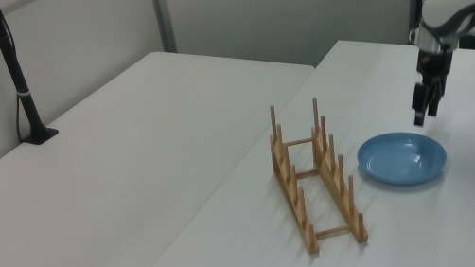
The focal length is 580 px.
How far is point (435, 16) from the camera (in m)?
1.111
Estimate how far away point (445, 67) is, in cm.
127.8
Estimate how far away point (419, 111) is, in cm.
130.6
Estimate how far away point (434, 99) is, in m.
1.383
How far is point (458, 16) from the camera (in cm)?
108.9
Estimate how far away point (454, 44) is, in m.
1.258
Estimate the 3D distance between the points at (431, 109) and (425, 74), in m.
0.130
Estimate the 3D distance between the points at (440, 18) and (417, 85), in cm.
19.4
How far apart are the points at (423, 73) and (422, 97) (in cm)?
5.8
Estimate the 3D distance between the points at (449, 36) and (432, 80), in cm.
10.2
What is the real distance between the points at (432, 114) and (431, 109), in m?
0.012
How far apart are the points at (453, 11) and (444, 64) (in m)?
0.197
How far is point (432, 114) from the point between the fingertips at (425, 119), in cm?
4.4
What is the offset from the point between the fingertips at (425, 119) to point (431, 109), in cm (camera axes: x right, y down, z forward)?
2.0, -2.9, 2.9
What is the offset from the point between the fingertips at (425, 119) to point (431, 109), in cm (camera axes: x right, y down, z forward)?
2.2, -2.9, 2.8
